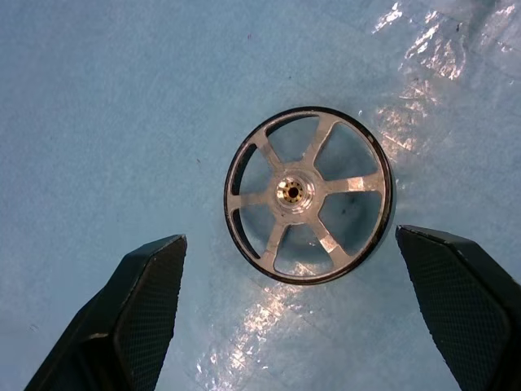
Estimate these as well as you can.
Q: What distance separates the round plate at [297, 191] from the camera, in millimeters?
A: 151 mm
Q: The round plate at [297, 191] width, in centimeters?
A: 8.2 cm
